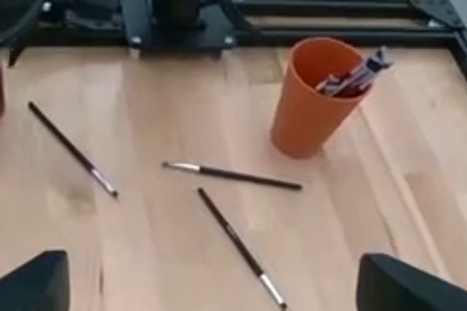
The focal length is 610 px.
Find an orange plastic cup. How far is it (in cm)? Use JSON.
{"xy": [309, 114], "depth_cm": 58.2}
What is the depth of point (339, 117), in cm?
58.1
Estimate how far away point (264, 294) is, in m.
0.545
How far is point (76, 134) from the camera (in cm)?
61.6
